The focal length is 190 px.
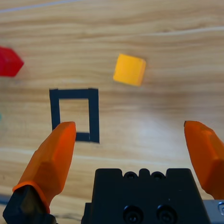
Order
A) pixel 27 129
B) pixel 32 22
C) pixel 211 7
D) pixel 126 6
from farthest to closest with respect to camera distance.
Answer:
pixel 27 129 > pixel 32 22 > pixel 126 6 > pixel 211 7

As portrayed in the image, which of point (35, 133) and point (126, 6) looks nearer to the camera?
point (126, 6)

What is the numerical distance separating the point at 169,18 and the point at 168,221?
0.300 metres

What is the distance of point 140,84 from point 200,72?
9.5 cm

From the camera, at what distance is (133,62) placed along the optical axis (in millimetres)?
277

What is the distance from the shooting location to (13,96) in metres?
0.403

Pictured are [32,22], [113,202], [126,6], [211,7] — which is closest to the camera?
[113,202]

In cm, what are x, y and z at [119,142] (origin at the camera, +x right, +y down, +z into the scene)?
(1.4, 5.5, 34.1)

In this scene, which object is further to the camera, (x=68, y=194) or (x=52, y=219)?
(x=68, y=194)

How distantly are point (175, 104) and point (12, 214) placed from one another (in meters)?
0.275

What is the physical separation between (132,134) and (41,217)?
0.260m

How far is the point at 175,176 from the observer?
77mm

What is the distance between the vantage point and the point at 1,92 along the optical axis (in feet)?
1.348

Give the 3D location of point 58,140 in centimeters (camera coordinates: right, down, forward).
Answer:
(-3.2, 1.7, 11.4)

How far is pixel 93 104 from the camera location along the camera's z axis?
0.348 metres

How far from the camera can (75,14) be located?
1.110ft

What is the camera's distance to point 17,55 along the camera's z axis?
1.268ft

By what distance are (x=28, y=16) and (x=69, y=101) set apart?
0.178m

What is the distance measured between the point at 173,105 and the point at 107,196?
0.851ft

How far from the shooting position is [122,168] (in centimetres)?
34.6

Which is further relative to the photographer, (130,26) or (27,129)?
(27,129)

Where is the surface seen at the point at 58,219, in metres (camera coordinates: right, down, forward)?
(-0.116, 0.233, 0.406)

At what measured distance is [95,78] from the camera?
341 millimetres
